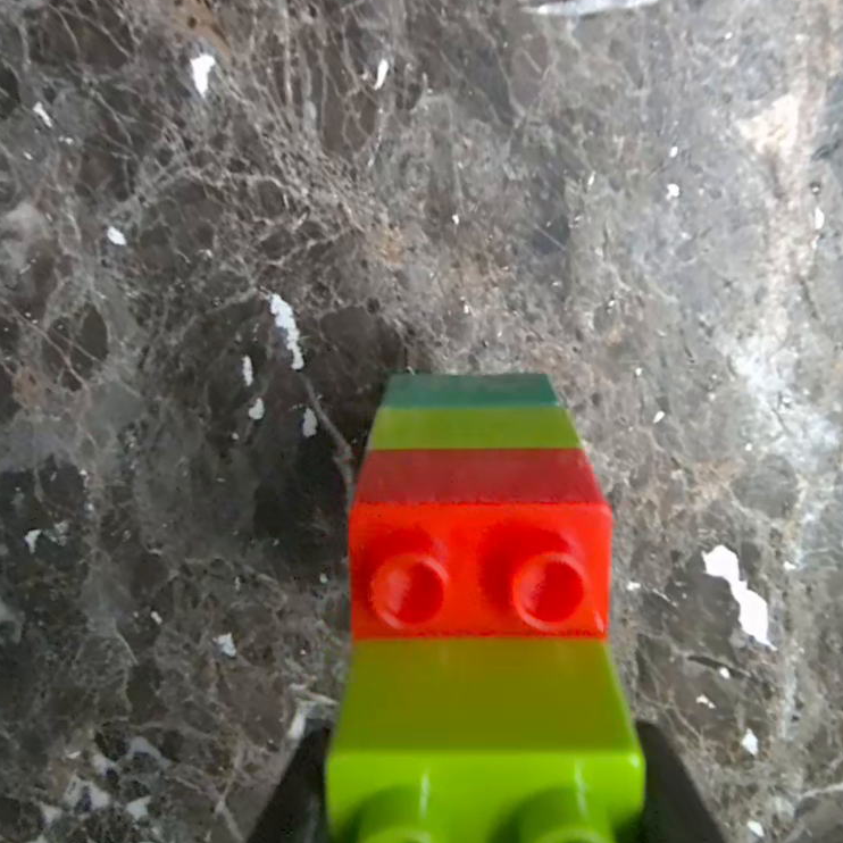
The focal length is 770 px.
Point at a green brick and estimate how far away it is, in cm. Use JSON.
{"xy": [489, 760], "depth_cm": 7.5}
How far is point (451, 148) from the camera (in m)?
0.178
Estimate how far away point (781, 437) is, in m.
0.195
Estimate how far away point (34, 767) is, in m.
0.202
